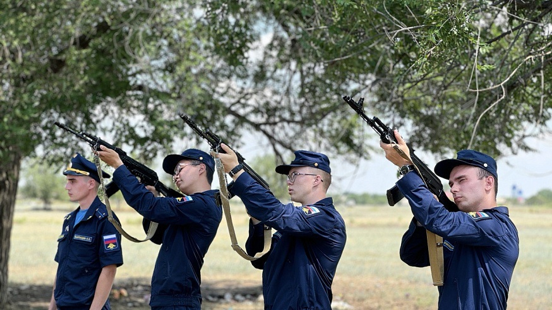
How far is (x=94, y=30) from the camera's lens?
10258 mm

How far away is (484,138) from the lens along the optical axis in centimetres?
765

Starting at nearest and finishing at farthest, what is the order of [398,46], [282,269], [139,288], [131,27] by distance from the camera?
[282,269] → [398,46] → [131,27] → [139,288]

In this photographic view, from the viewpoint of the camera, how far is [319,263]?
432 centimetres

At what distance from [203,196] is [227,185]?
100cm

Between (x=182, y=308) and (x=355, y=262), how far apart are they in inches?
754

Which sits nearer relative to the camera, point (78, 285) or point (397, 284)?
point (78, 285)

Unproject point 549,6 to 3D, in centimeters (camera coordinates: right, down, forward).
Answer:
(226, -123, 552)

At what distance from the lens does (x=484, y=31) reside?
6566mm

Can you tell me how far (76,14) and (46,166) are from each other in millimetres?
3351

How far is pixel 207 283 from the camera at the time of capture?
16.9 metres

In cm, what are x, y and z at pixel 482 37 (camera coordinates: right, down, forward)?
(196, -112, 638)

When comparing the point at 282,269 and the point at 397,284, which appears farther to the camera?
the point at 397,284

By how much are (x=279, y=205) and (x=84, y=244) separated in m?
2.01

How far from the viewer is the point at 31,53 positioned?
9.53 meters

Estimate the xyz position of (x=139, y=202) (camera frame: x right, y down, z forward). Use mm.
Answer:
(-952, 332, 4660)

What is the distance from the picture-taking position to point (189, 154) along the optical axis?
513cm

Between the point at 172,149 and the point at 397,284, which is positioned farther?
the point at 397,284

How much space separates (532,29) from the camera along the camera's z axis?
5.68 m

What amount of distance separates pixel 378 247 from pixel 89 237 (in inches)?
1063

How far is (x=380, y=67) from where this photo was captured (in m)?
7.93

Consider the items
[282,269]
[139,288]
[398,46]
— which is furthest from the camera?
[139,288]

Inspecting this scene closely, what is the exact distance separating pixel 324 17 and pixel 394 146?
3.55m
